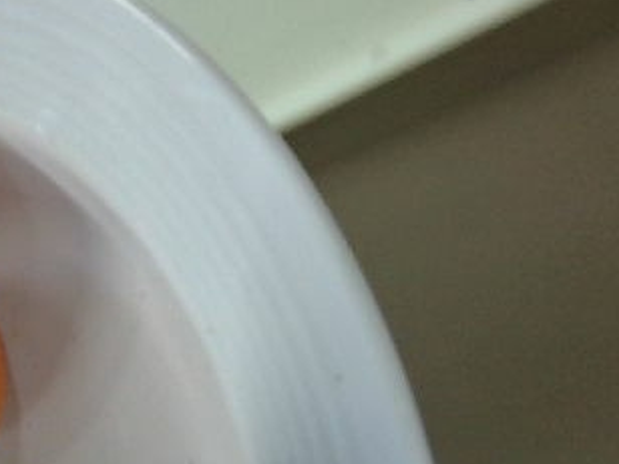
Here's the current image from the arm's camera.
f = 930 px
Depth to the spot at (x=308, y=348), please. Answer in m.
0.125 metres
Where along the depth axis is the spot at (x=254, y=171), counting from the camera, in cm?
12.7 centimetres
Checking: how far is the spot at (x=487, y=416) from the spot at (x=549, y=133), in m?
0.071 metres
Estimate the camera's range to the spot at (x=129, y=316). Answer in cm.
17.2 centimetres
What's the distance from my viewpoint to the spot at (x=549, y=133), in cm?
22.5 centimetres
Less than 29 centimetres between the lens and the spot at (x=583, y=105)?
Yes
